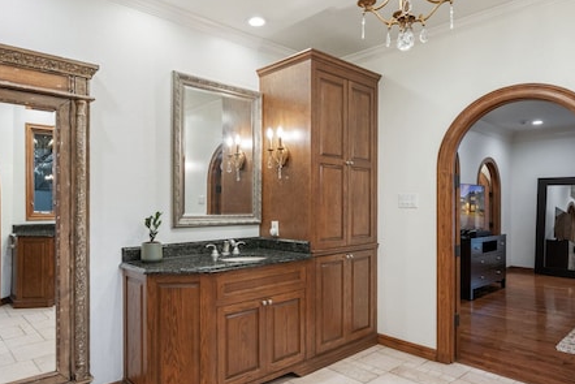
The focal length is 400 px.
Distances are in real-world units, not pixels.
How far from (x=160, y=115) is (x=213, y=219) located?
99 centimetres

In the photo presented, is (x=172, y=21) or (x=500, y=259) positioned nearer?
(x=172, y=21)

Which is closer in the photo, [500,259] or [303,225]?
[303,225]

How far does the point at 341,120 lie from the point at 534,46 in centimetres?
154

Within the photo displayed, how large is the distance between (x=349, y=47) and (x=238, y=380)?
3264 mm

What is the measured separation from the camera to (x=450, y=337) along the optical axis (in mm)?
3571

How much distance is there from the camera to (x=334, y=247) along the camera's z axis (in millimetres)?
3572

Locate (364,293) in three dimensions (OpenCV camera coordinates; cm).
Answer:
(74, 99, 391)

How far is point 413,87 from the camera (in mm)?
3886

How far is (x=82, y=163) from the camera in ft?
8.62

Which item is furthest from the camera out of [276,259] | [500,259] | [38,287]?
[500,259]

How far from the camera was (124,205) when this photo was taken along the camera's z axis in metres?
2.92

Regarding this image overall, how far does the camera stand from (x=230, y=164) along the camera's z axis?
3631mm

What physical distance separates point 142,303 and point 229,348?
67cm

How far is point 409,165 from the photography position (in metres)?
3.89

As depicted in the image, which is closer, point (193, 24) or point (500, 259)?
point (193, 24)

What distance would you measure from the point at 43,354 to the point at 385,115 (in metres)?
3.52

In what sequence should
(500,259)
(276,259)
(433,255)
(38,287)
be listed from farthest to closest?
(500,259) → (433,255) → (276,259) → (38,287)

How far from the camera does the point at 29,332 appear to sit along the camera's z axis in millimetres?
2464

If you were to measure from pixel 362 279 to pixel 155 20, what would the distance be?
9.57 feet

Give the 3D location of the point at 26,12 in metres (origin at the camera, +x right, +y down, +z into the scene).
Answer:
(-1.70, -1.17, 2.52)

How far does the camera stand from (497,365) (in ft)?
11.6

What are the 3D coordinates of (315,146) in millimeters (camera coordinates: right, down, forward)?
(229, -382, 3408)
